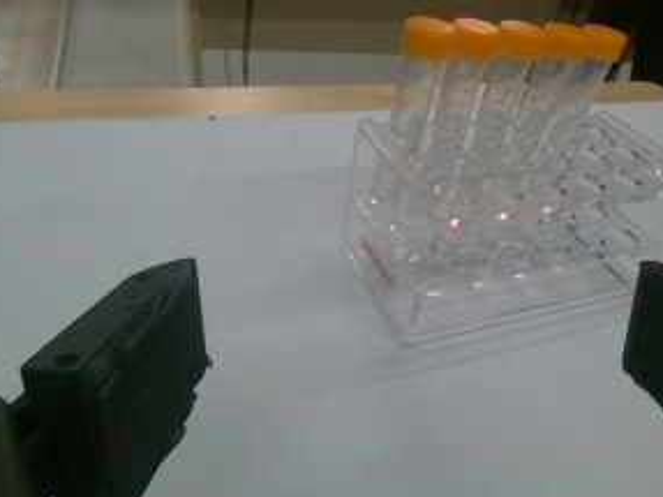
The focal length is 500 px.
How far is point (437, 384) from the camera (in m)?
0.218
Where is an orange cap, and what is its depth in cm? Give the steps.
Position in the image: (428, 33)
Edges: (403, 38), (453, 38)
Span in the image = 453 - 403 = 50 px
Physical span ~ 2.0 cm
Distance = focal length * physical span / span in the image = 500 * 2.0 / 50 = 20.0 cm
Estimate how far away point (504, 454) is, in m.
0.197
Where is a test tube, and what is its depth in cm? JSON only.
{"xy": [477, 33], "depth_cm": 20.3}
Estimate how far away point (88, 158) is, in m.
0.310
